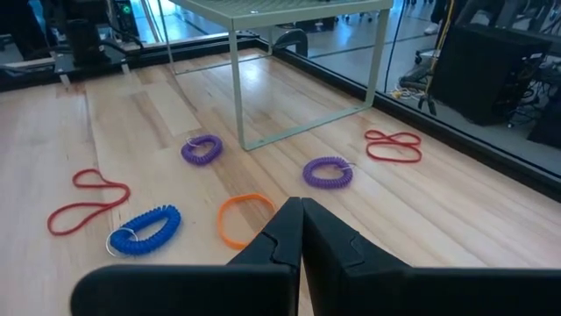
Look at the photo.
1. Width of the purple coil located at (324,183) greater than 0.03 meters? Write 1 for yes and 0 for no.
1
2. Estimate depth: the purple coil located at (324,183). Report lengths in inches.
11.7 inches.
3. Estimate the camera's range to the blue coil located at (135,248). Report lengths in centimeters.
23.1 centimeters.
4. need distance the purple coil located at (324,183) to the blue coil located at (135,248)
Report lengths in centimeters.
18.4 centimeters.
